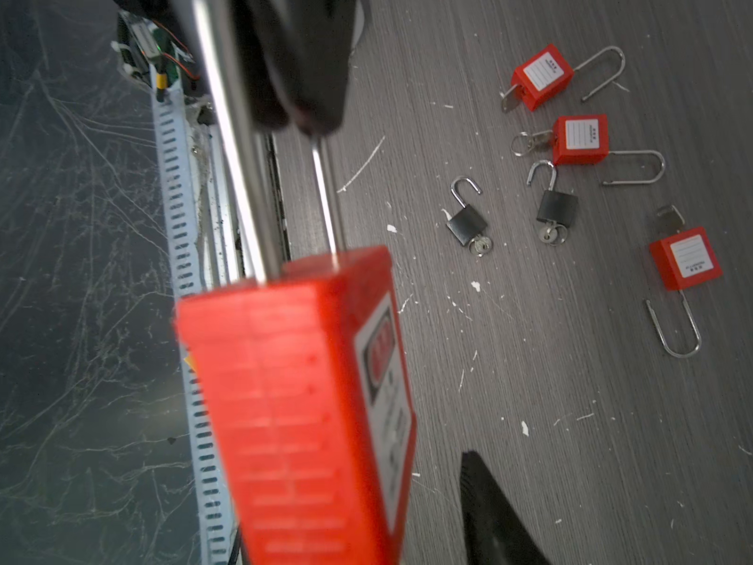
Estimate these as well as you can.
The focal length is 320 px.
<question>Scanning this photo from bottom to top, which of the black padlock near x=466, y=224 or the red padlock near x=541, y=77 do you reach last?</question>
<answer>the red padlock</answer>
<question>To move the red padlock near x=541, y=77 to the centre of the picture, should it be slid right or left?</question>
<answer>left</answer>
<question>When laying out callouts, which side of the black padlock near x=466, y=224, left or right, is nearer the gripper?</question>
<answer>left</answer>
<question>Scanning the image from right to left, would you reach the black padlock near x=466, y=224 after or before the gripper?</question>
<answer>before</answer>
